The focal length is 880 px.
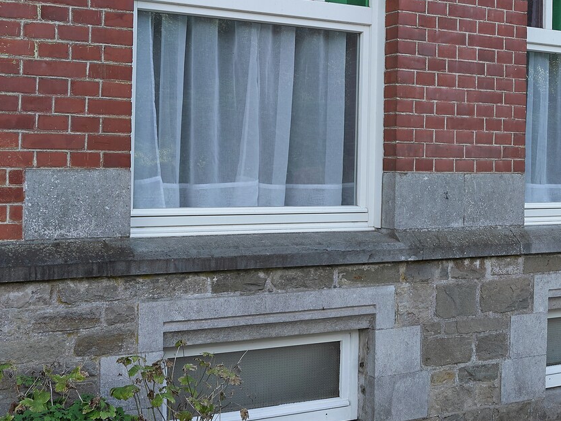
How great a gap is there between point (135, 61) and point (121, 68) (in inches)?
12.5

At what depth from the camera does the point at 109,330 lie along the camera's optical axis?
426cm

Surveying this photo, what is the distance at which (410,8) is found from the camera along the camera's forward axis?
4.99 meters

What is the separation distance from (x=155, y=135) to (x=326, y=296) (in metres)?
1.24

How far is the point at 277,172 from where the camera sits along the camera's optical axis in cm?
500

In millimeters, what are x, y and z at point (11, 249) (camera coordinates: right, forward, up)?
(-1185, 4106, -167)

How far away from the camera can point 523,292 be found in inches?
211

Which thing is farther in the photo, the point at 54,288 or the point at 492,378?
the point at 492,378

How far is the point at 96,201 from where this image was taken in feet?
14.0

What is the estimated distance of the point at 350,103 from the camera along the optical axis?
205 inches

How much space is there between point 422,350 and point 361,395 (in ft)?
1.43

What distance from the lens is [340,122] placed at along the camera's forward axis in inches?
204

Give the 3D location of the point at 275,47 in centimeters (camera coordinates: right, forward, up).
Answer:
(-2, 494, 91)

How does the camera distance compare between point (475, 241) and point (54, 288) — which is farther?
point (475, 241)

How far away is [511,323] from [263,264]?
5.70ft

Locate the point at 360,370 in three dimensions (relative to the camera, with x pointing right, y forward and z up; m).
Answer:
(0.46, 5.08, -0.91)

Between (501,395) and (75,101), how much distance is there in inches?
119

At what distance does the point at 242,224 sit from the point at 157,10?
3.96 ft

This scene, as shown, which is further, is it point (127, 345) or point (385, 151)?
point (385, 151)

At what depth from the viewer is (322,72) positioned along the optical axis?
5.11 m

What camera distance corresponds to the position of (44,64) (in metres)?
4.14
